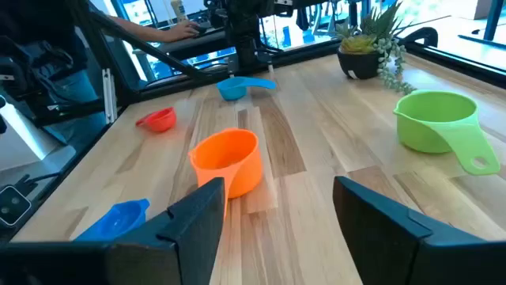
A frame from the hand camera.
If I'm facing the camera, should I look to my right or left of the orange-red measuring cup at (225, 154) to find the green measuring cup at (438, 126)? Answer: left
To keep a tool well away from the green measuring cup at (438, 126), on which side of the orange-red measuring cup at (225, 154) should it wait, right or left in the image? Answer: left
